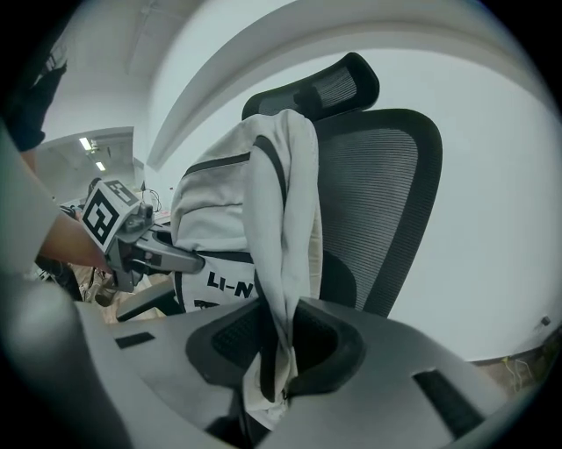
what is distance of the spot at column 320, row 310 to the camera
(Unit: cm) No need to be exact. Say it as you would aloud.
=> Seven centimetres.
The spot at column 292, row 344 is how far from the camera (cm)? No need to be exact. Say it as you would aloud.
=> Nine centimetres.
does the spot at column 365, row 253 exceed 38 centimetres in distance from the camera
=> Nope.
Compute the depth of the spot at column 373, row 118 in camera coordinates. (Unit: cm) No need to be exact. Say it as you would aloud.
=> Eighteen centimetres.
What's the range from the camera to the spot at column 292, row 314 (cm)? No need to be exact. Say it as you would aloud.
=> Nine centimetres.
Which is more close to camera, the spot at column 355, row 164 or the spot at column 185, row 235?
=> The spot at column 185, row 235.
